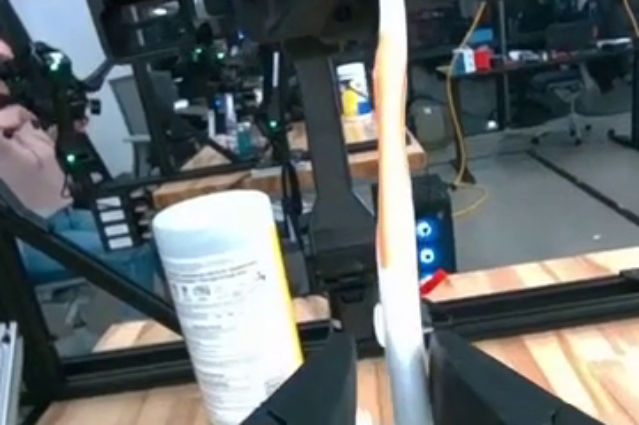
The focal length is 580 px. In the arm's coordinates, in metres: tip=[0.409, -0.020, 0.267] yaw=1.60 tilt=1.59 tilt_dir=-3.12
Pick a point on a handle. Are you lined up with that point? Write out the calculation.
Handle: at (395, 305)
Spot straight below the gripper: (407, 388)
Gap right in the picture ≈ 0.000 m
Gap up in the picture ≈ 0.009 m
Picture right, in the arm's axes = (cos(yaw), sin(yaw)) = (cos(1.60), sin(1.60)) = (-0.029, 1.000)
Picture up, in the arm's axes = (-sin(yaw), cos(yaw)) = (-1.000, -0.029)
Move = gap right * picture right + gap up * picture up = 0.000 * (-0.029, 1.000) + 0.009 * (-1.000, -0.029) = (-0.009, 0.000) m
New position = tip + move = (0.409, -0.020) + (-0.009, 0.000) = (0.400, -0.020) m
Length of the move = sqrt((-0.009)^2 + 0.000^2) = 0.009 m
Lined up (within 0.02 m)? 0.009 < 0.02, so yes
